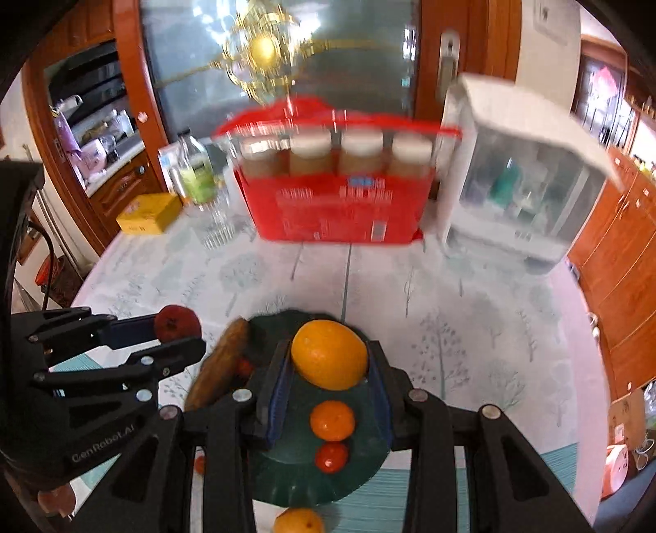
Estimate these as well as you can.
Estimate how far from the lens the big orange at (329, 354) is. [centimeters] 10.1 cm.
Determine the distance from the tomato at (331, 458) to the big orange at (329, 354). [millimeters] 181 mm.
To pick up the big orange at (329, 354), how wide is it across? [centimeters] 3.5 cm.
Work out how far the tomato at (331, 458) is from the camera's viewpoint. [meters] 0.207 m.
